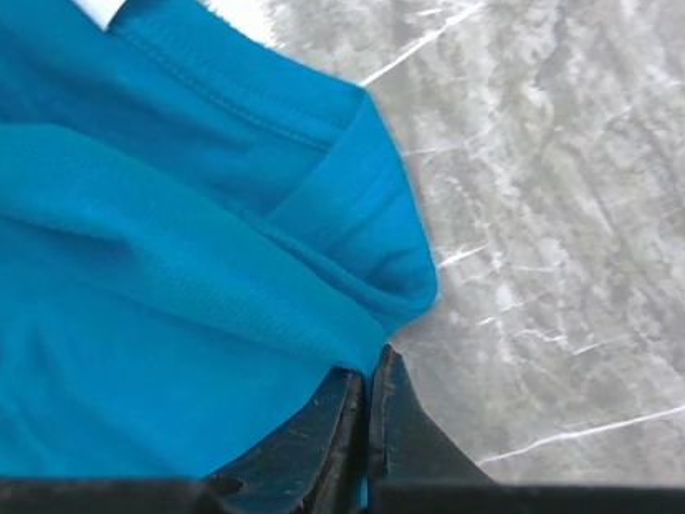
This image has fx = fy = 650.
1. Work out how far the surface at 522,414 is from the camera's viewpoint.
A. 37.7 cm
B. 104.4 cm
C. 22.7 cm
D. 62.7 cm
C
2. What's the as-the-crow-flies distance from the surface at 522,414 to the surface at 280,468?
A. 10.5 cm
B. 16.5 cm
B
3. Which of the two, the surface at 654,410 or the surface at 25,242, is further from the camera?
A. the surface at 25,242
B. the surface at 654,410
B
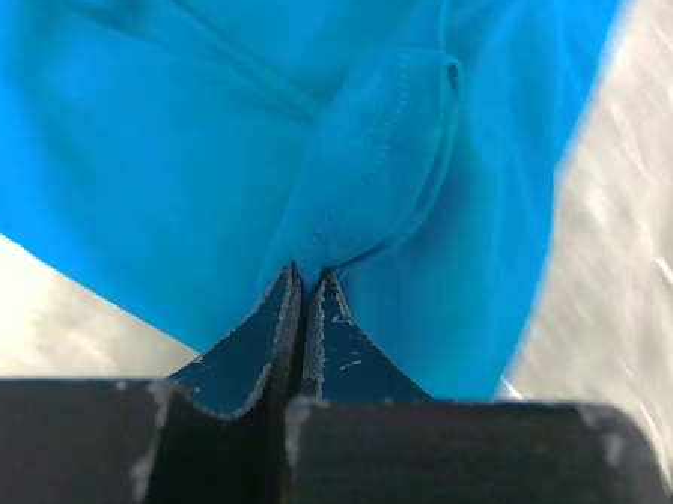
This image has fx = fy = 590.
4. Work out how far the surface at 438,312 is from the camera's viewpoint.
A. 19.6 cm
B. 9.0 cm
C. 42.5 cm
A
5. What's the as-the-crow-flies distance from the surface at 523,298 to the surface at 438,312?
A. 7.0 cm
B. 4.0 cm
B
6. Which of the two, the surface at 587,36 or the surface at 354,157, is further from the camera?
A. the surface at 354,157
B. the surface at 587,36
B
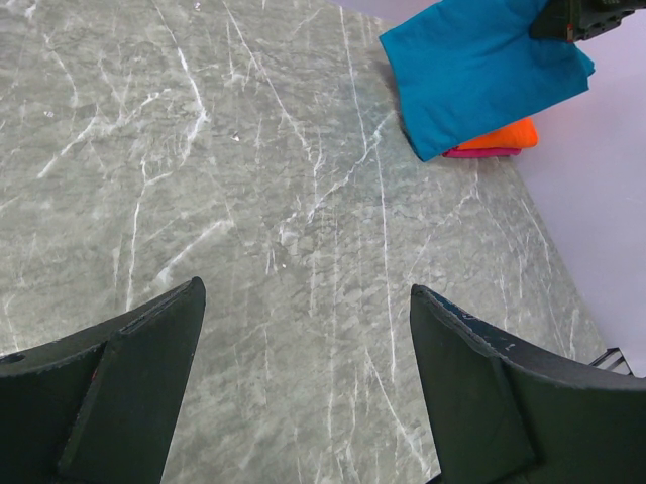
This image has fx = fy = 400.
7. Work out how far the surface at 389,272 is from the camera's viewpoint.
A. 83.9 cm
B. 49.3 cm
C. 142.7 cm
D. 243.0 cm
B
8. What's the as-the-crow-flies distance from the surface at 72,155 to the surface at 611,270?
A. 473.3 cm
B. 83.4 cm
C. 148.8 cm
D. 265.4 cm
B
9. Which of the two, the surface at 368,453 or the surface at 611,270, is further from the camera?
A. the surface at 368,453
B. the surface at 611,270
B
